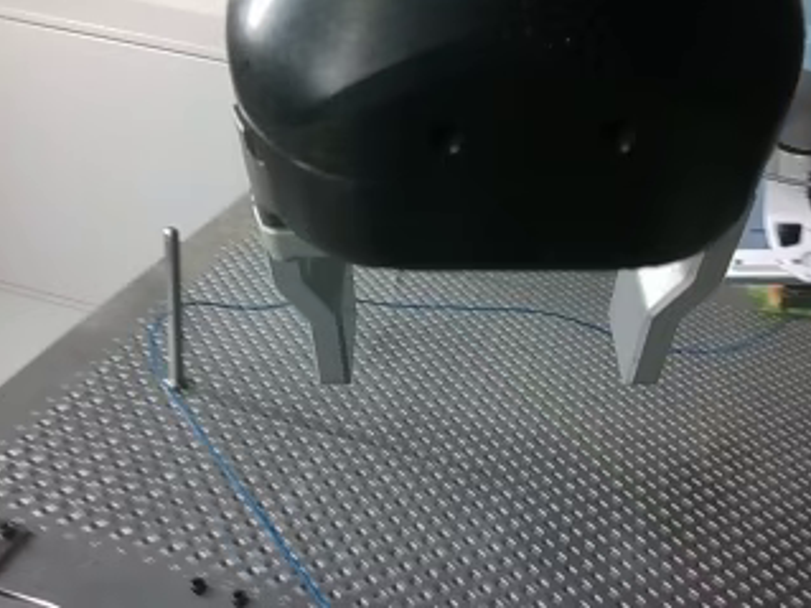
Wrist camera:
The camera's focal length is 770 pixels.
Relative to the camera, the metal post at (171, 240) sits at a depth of 0.620 meters.
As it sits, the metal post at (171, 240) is 0.151 meters tall.
